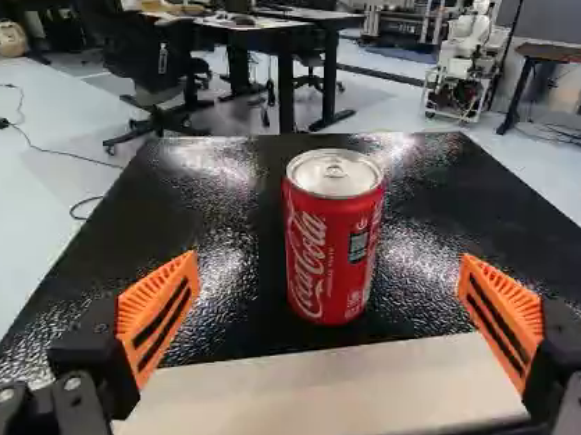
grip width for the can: 5.6 cm.
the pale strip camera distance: 18.1 cm.
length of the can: 11.4 cm.
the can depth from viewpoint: 18.5 cm.
